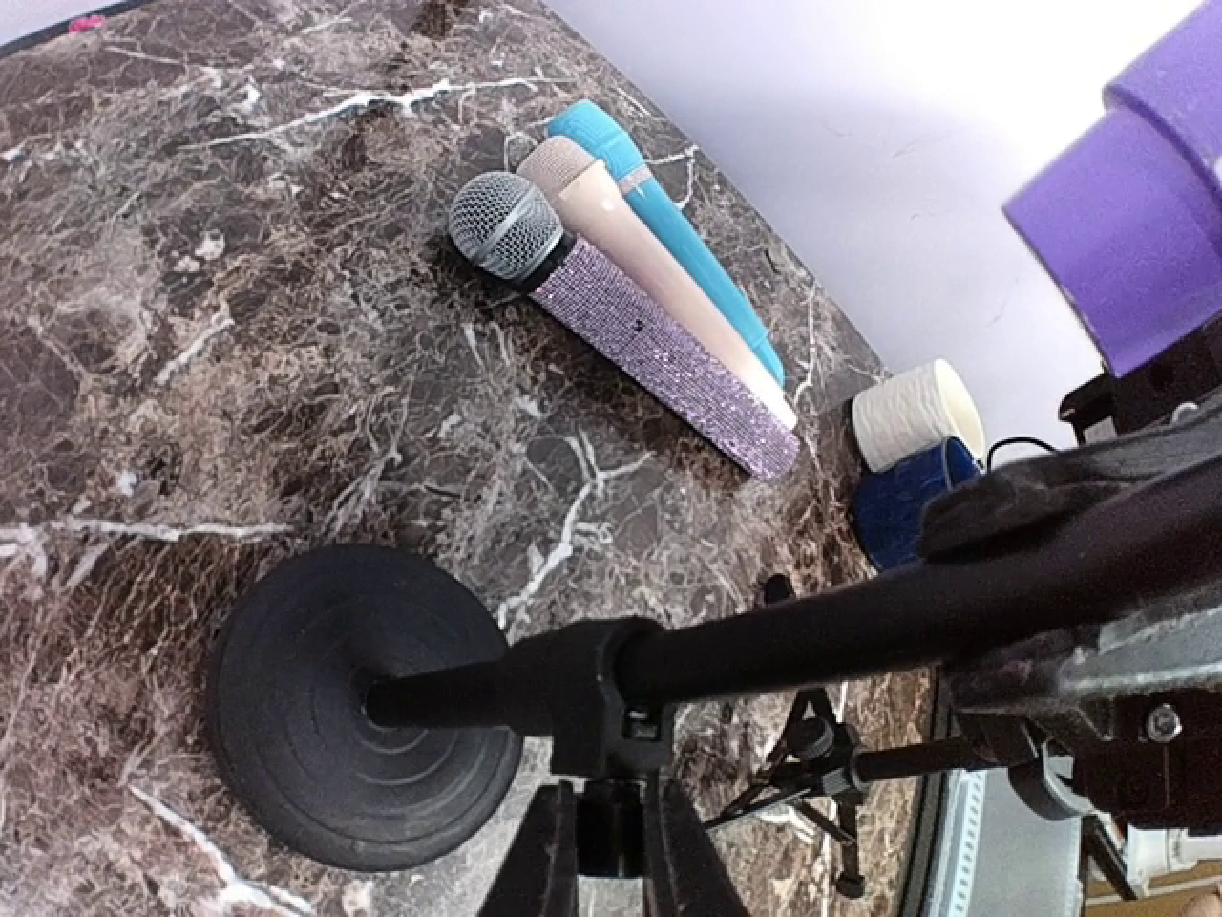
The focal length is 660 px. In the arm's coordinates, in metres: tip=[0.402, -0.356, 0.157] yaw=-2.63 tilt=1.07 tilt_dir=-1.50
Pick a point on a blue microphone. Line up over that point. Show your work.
Blue microphone: pixel (583, 123)
Going straight down, the gripper lands at: (362, 788)
Error right in the picture ≈ 0.068 m
Error up in the picture ≈ 0.372 m
Picture right, in the arm's axes = (cos(yaw), sin(yaw)) = (cos(-2.63), sin(-2.63)) = (-0.872, -0.490)
Picture up, in the arm's axes = (-sin(yaw), cos(yaw)) = (0.490, -0.872)
Move = error right × picture right + error up × picture up = 0.068 × (-0.872, -0.490) + 0.372 × (0.490, -0.872) = (0.123, -0.358) m
Goal = tip + move = (0.402, -0.356) + (0.123, -0.358) = (0.525, -0.714) m
Length of the move = √(0.123² + (-0.358)²) = 0.379 m
Lined up before the move (within 0.02 m)? 0.379 ≥ 0.02, so no
